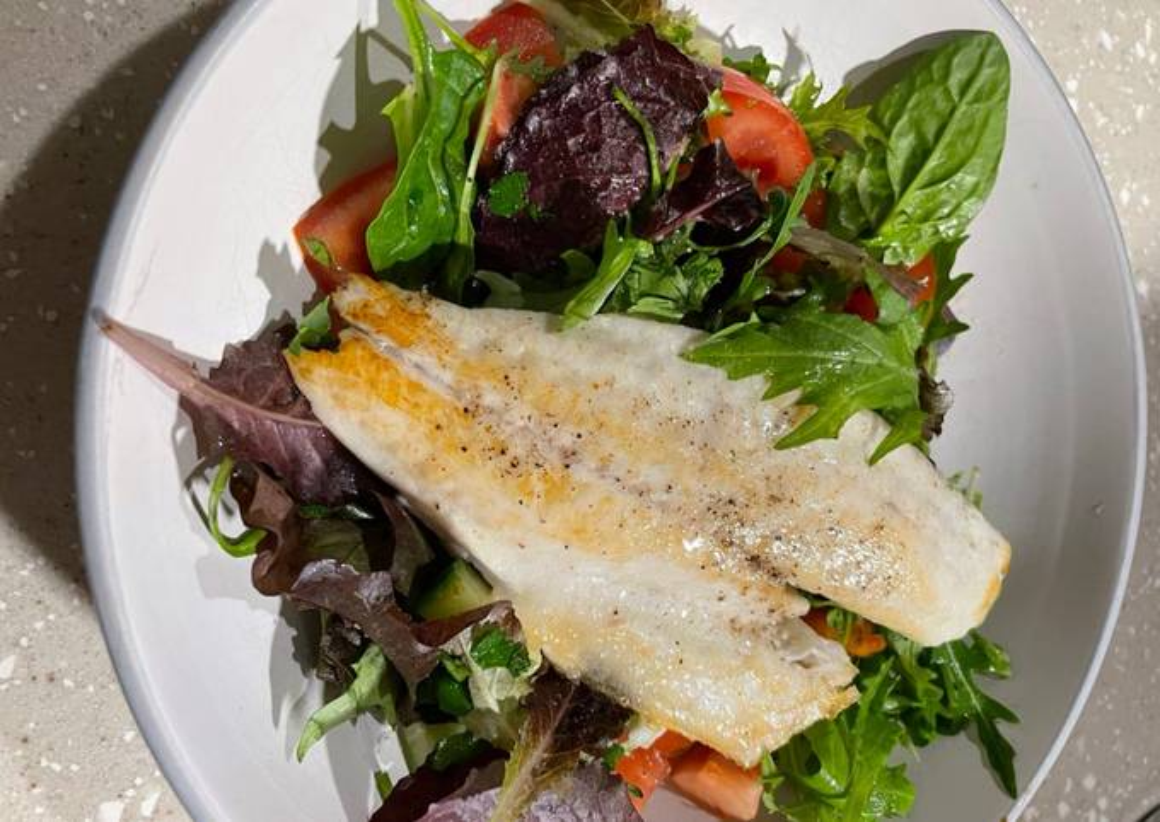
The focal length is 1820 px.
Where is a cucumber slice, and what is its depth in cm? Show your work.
Location: (454, 592)
Opposite edges: (417, 611), (483, 578)
Apparent size = √((483 − 417)² + (611 − 578)²) = 74 px
True size ≈ 1.7 cm
Depth = focal length × true size / apparent size = 1820 × 1.7 / 74 = 41.8 cm
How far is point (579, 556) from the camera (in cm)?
41.5
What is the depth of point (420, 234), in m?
0.41
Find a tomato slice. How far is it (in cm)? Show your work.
Location: (343, 227)
Opposite edges: (314, 280), (388, 162)
Apparent size = √((388 − 314)² + (280 − 162)²) = 139 px
True size ≈ 3.1 cm
Depth = focal length × true size / apparent size = 1820 × 3.1 / 139 = 40.6 cm
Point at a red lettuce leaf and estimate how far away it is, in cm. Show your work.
Location: (255, 415)
Opposite edges: (104, 319), (364, 486)
Apparent size = √((364 − 104)² + (486 − 319)²) = 309 px
True size ≈ 6.7 cm
Depth = focal length × true size / apparent size = 1820 × 6.7 / 309 = 39.5 cm
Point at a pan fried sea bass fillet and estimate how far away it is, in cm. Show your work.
Location: (652, 509)
Opposite edges: (289, 360), (954, 636)
Apparent size = √((954 − 289)² + (636 − 360)²) = 720 px
True size ≈ 16.6 cm
Depth = focal length × true size / apparent size = 1820 × 16.6 / 720 = 42.0 cm
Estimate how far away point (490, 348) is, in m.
0.41
